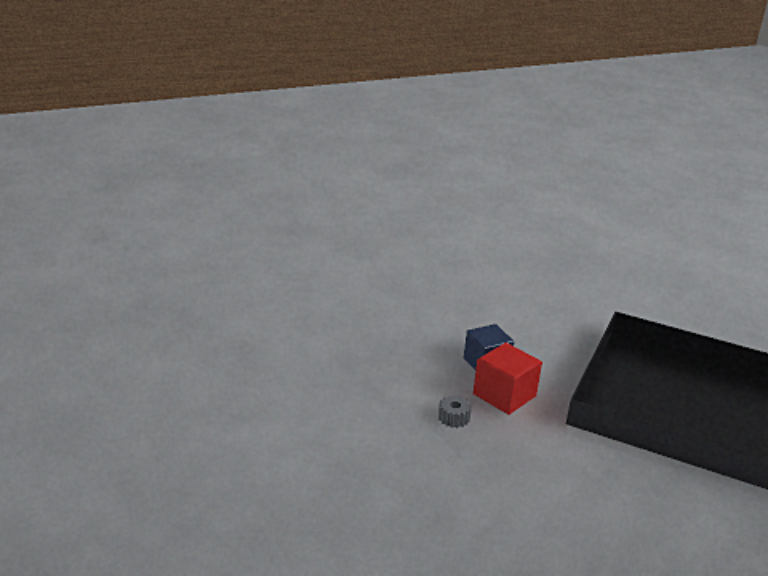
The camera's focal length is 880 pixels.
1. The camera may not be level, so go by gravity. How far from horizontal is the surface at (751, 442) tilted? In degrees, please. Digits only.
0
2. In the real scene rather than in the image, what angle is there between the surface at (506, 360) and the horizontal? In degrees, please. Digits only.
1
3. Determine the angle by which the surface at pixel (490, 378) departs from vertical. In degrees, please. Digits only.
0
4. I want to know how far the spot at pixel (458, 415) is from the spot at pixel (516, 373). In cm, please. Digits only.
5.4
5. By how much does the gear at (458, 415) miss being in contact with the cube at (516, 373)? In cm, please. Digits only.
2.1
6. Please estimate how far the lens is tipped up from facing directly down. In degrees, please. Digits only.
60
